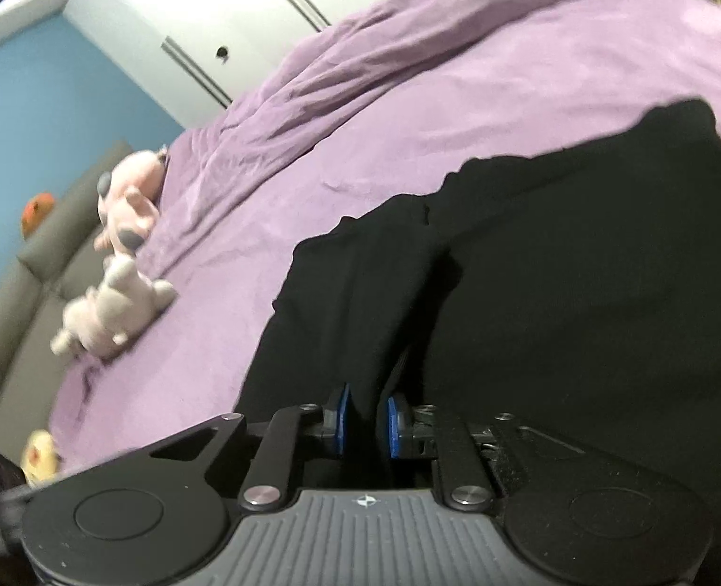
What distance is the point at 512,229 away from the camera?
6.84 inches

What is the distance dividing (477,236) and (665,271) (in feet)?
0.348

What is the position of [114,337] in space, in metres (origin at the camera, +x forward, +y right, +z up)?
(0.607, -0.520, -0.088)

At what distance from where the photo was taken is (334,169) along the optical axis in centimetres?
44.0

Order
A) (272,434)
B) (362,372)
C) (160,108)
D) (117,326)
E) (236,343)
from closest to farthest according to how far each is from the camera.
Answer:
1. (272,434)
2. (362,372)
3. (236,343)
4. (117,326)
5. (160,108)

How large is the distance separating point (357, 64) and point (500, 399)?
61.6 centimetres

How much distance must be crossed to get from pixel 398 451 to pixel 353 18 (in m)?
0.866

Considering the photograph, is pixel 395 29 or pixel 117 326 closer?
pixel 395 29

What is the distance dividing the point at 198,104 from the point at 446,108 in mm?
2223

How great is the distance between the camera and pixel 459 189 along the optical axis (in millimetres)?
222

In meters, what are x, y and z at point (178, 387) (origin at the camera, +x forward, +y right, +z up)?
(0.369, -0.218, -0.110)

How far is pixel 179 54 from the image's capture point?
161.6 centimetres

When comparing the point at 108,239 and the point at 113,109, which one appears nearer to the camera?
the point at 108,239

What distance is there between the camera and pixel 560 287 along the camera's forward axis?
0.449 feet

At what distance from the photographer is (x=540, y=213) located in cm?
16.6

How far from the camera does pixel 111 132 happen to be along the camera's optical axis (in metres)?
1.601

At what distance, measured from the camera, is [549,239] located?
15.4 cm

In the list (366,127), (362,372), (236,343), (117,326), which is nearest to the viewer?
(362,372)

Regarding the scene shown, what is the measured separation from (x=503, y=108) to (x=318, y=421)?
316 millimetres

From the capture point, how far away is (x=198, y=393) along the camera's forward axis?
32.4cm

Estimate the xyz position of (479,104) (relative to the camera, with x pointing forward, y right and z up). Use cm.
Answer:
(31.1, 12.1, 19.5)

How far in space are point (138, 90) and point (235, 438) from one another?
2.686 meters
